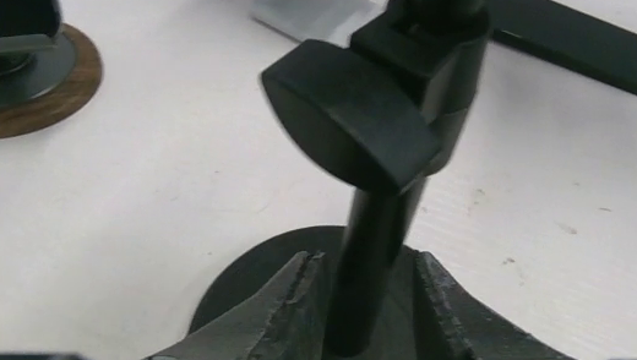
In this image, the depth of the point at (430, 34) is roughly 10.2 centimeters.
From where the picture was taken, the point at (561, 116) is about 31.7 centimeters away.
Between the point at (387, 97) and the point at (248, 238), the one more in the foreground is the point at (387, 97).
The distance between the camera and the point at (254, 249) comes out to 23.2 centimeters.
